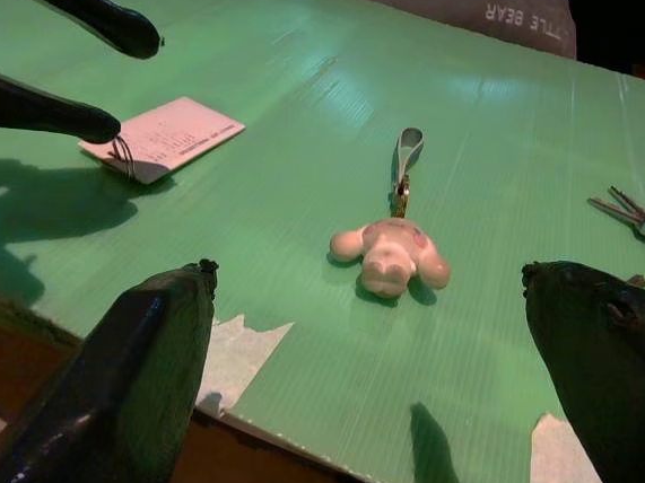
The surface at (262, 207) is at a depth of 23.9 cm.
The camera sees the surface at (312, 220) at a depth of 23.7 cm.
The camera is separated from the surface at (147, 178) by 23.8 cm.
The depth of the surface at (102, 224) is 21.7 cm.
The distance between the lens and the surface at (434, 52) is 42.1 cm.
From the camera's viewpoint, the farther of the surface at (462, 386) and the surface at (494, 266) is the surface at (494, 266).
